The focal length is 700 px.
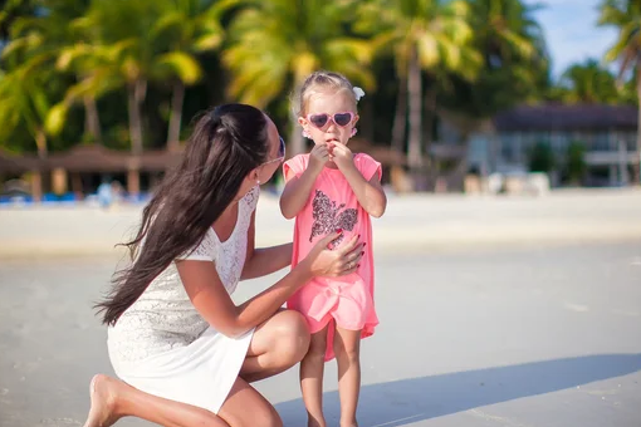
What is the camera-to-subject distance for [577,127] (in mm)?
42171

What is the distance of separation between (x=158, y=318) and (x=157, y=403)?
11.8 inches

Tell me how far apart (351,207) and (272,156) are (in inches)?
15.1

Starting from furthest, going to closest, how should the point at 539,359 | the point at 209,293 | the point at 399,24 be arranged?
the point at 399,24
the point at 539,359
the point at 209,293

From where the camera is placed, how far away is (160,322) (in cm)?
254

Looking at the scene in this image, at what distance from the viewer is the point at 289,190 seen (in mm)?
2619

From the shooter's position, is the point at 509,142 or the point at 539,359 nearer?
the point at 539,359

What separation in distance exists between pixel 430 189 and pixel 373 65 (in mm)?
6884

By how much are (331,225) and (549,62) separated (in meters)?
42.5

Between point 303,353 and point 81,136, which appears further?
point 81,136

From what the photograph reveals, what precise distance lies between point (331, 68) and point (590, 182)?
2246 centimetres

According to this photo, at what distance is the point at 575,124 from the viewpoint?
42.1 metres

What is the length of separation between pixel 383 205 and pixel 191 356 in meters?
0.88

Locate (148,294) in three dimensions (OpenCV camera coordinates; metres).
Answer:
(-0.62, 0.29, 2.54)

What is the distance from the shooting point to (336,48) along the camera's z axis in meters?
28.3

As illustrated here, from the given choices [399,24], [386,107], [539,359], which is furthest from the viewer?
[386,107]

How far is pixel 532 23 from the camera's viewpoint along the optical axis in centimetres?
3737

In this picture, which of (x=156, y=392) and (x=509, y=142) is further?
(x=509, y=142)

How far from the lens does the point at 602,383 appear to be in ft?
11.0

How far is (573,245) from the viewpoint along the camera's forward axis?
10.1 meters

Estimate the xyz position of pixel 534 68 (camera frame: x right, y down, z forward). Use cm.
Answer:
(1283, -869, 4143)

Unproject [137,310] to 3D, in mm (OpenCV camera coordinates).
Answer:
(-661, 353, 2549)

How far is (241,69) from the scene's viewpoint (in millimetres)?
29383
